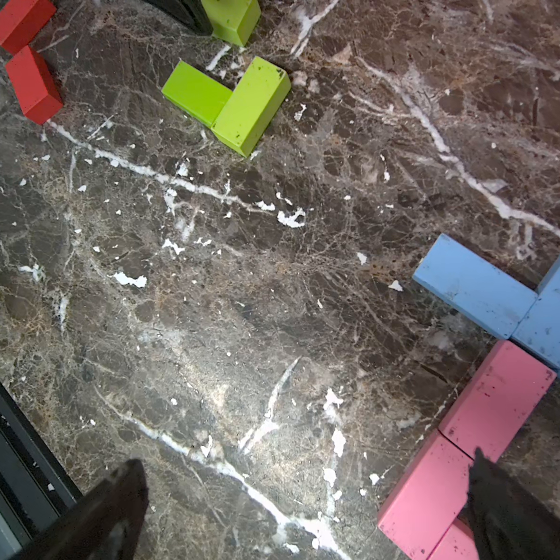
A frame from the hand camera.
[request] Does sliding the pink block at [487, 416] across to the red block at [29, 74] bring it closer to the camera or take it farther from the camera?
[reply] Farther
[request] Is the red block at [29, 74] wider than 7 centimeters in width? True or false?
[reply] False
[request] How far should the green block at [196, 93] move left/right, up/down and forward/back, in the camera's frame, to reach where the red block at [29, 74] is?
[reply] Left 16.5 centimeters / up 4.2 centimeters / forward 4.4 centimeters
[request] Is the width of the green block at [196, 93] too great for fingers that open to 6 centimeters? True or false?
[reply] False
[request] Can you tell me if the pink block at [487, 416] is right or left of the green block at [196, 93] in this shot?
[reply] Right
